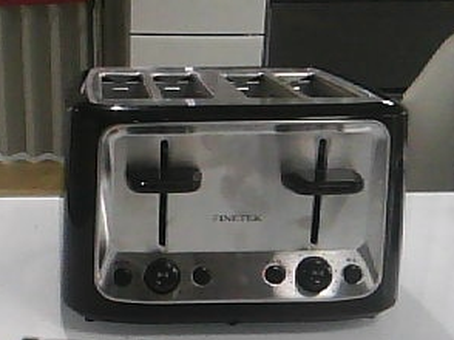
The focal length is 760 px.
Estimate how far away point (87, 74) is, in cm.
70.7
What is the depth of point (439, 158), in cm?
167.1
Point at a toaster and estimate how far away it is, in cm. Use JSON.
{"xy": [233, 193], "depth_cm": 55.8}
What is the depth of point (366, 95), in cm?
58.1
